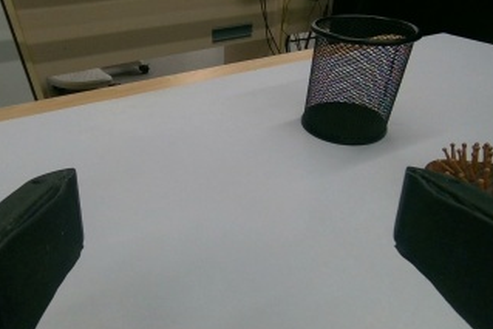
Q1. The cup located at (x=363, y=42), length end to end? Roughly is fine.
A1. 5 inches

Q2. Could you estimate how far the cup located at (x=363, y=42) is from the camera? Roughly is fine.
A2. 10 inches

